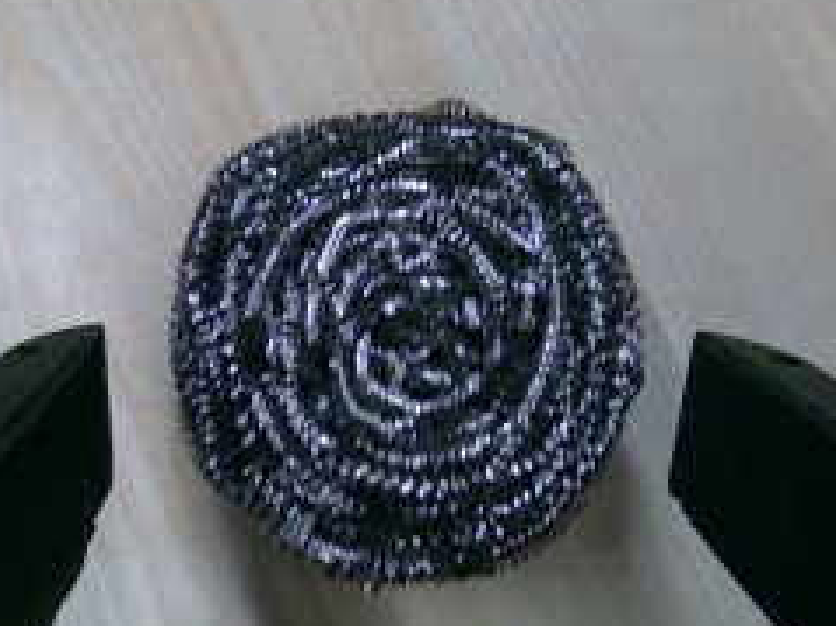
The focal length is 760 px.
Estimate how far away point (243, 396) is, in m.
0.09
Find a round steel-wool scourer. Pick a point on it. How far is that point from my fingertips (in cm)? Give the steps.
Where the fingertips would meet: at (377, 355), depth ≈ 11.2 cm
Round steel-wool scourer: at (407, 358), depth ≈ 8.5 cm
Forward = object depth − fingertip depth = 8.5 − 11.2 = -2.7 cm
Right of the fingertips ≈ 0.1 cm
Down from the fingertips ≈ -0.1 cm
Distance = √(forward² + right² + down²) = √((-2.7)² + 0.1² + (-0.1)²) = 2.7 cm
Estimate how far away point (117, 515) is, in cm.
12.4
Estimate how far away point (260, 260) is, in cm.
8.9
